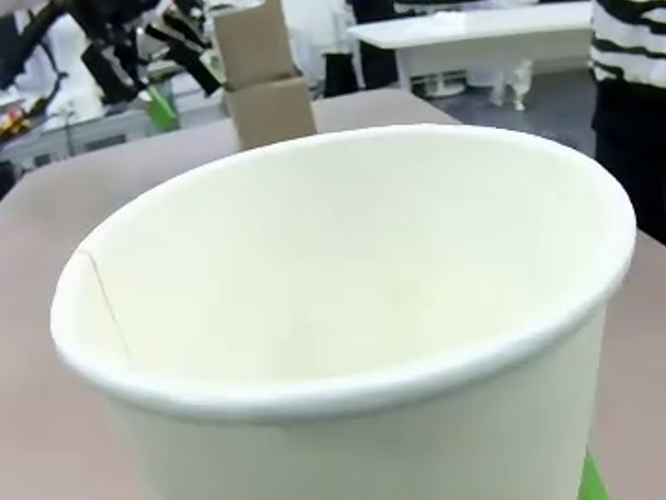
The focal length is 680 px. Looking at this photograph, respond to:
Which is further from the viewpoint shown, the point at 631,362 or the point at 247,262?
the point at 631,362

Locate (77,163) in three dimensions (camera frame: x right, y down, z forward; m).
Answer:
(-0.389, -0.136, 0.987)

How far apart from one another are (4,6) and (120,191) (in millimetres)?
260

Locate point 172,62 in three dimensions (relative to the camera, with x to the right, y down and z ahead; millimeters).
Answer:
(-168, -197, 684)

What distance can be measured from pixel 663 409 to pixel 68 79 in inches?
92.25

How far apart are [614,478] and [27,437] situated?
0.303 metres

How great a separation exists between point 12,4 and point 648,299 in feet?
2.142

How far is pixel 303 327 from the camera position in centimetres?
13.4

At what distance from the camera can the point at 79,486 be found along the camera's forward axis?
11.90 inches

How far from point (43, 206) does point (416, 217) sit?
761mm

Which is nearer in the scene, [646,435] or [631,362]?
[646,435]

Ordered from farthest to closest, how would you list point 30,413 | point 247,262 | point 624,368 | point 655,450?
point 30,413 > point 624,368 > point 655,450 > point 247,262

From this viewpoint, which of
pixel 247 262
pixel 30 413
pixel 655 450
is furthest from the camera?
pixel 30 413

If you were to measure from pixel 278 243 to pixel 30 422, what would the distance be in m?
0.299

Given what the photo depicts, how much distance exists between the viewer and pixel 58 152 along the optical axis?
7.250 ft

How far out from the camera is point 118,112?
7.469 ft

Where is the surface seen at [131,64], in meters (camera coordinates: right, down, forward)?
(-0.189, -0.176, 0.607)

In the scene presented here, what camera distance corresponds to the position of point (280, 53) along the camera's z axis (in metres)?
0.777

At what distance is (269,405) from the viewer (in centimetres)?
6.4

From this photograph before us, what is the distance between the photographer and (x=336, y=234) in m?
0.132

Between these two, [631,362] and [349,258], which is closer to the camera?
[349,258]

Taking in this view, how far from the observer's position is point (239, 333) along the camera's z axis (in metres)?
0.127

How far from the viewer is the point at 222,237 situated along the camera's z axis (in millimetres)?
124
